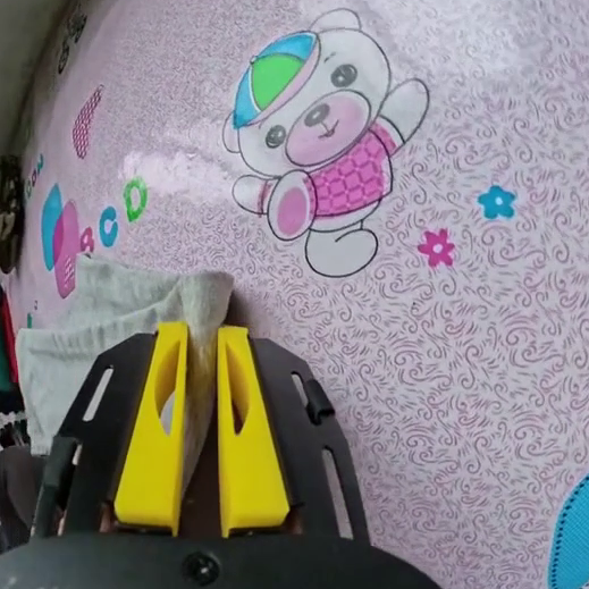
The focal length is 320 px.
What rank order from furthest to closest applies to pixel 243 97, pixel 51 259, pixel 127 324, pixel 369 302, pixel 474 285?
pixel 51 259, pixel 127 324, pixel 243 97, pixel 369 302, pixel 474 285

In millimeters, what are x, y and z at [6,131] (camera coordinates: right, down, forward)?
(-844, -551, 634)

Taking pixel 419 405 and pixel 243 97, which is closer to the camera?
pixel 419 405

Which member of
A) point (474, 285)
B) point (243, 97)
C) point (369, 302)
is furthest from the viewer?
point (243, 97)

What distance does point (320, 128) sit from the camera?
6.58 inches

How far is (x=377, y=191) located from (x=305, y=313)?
0.075m

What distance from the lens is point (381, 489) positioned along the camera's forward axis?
0.512 ft

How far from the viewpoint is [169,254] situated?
9.68 inches

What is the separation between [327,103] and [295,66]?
3.7 centimetres

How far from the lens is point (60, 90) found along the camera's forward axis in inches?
15.91

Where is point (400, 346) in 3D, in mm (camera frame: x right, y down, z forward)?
(52, 24, 153)

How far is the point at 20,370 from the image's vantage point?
1.441ft

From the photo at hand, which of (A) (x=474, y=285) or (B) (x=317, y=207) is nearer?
(A) (x=474, y=285)

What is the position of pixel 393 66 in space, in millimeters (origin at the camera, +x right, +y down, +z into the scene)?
(58, -115, 141)

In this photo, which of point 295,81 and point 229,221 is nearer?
point 295,81

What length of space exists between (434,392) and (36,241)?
2.294 ft

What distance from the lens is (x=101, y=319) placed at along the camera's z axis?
286mm

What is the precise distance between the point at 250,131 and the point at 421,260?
132mm

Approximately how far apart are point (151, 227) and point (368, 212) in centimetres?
19.2

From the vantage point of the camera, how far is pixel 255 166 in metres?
0.193

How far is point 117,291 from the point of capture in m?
0.267

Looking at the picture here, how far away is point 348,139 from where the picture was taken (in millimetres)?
160

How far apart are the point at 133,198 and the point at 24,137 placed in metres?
0.698
